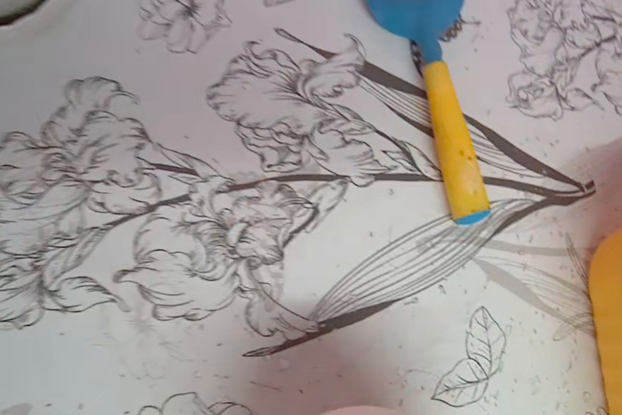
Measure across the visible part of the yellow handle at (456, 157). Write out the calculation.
Actual span: about 10.4 cm
Opposite edges: (433, 62), (473, 222)
Apparent span = sqrt((473 - 433)^2 + (222 - 62)^2) = 165 px
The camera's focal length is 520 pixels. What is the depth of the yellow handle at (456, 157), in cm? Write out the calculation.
Distance = focal length * actual span / apparent span = 520 * 10.4 / 165 = 32.8 cm
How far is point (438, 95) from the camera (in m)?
0.345
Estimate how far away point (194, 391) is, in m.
0.287
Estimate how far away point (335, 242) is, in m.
0.326
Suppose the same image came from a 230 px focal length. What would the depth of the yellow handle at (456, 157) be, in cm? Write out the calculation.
Distance = focal length * actual span / apparent span = 230 * 10.4 / 165 = 14.5 cm
